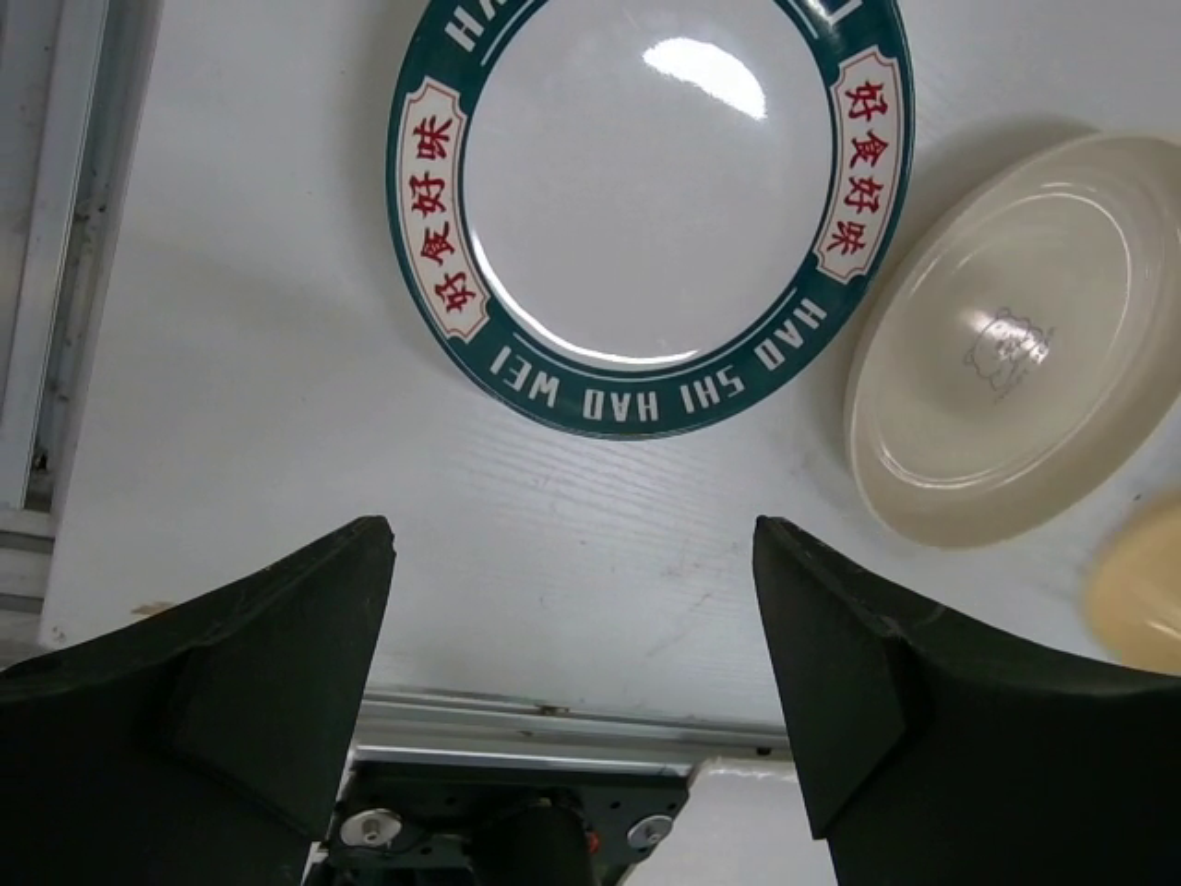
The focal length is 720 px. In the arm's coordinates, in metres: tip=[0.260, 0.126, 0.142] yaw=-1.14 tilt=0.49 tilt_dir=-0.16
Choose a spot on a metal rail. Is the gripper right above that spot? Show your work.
Metal rail: pixel (554, 711)
Where the gripper would land: (485, 355)
Offset right in the picture ≈ 0.025 m
Offset up in the picture ≈ -0.207 m
Picture right, in the arm's axes = (cos(yaw), sin(yaw)) = (cos(-1.14), sin(-1.14)) = (0.418, -0.909)
Picture up, in the arm's axes = (-sin(yaw), cos(yaw)) = (0.909, 0.418)
Move = offset right * picture right + offset up * picture up = 0.025 * (0.418, -0.909) + (-0.207) * (0.909, 0.418) = (-0.178, -0.109) m
Target = tip + move = (0.260, 0.126) + (-0.178, -0.109) = (0.082, 0.017) m
Length of the move = sqrt((-0.178)^2 + (-0.109)^2) = 0.209 m
Lined up (within 0.02 m)? 0.209 >= 0.02, so no
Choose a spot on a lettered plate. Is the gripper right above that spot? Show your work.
Lettered plate: pixel (646, 203)
Where the gripper would land: (485, 355)
Offset right in the picture ≈ 0.061 m
Offset up in the picture ≈ 0.045 m
Picture right, in the arm's axes = (cos(yaw), sin(yaw)) = (cos(-1.14), sin(-1.14)) = (0.418, -0.909)
Picture up, in the arm's axes = (-sin(yaw), cos(yaw)) = (0.909, 0.418)
Move = offset right * picture right + offset up * picture up = 0.061 * (0.418, -0.909) + 0.045 * (0.909, 0.418) = (0.066, -0.037) m
Target = tip + move = (0.260, 0.126) + (0.066, -0.037) = (0.326, 0.089) m
Length of the move = sqrt(0.066^2 + (-0.037)^2) = 0.076 m
Lined up (within 0.02 m)? 0.076 >= 0.02, so no
